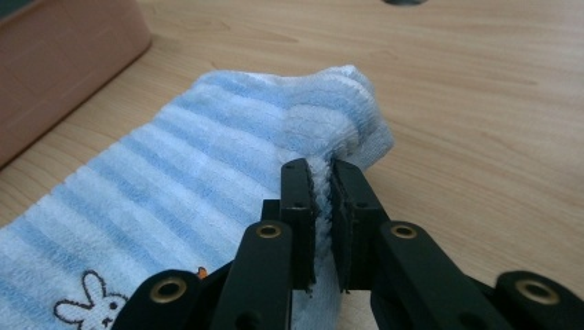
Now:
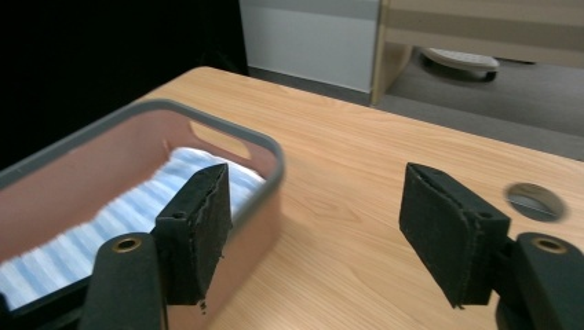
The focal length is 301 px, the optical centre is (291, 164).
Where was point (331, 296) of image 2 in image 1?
[186, 83]
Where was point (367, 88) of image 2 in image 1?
out of view
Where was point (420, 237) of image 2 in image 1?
on the gripper
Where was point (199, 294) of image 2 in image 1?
on the gripper
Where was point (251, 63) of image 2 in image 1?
out of view
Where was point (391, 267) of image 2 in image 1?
[249, 56]
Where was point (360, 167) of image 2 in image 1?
out of view
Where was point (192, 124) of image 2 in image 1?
out of view
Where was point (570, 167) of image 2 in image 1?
out of view
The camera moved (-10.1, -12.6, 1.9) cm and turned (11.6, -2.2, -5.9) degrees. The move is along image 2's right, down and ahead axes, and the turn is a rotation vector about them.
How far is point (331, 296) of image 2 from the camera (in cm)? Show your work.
Match in image 1: (186, 83)
Lens distortion: small
Corrected for the turn = (186, 83) rotated by (-11.6, 2.2, 5.9) degrees = (208, 137)
Parallax in y = 137 - 296 = -159 px
Pixels from centre = 137 - 164 = -27 px
Depth = (focal length * move down - pixels from centre * move ahead) / parallax = (301 * (-12.6) - (-27) * 1.9) / (-159) = (-3792.6 - (-51.3)) / (-159) = -3741.3 / (-159) = 23.5 cm
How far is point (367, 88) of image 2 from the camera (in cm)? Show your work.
Match in image 1: out of view, so can't triangulate
Depth ~ 143.3 cm
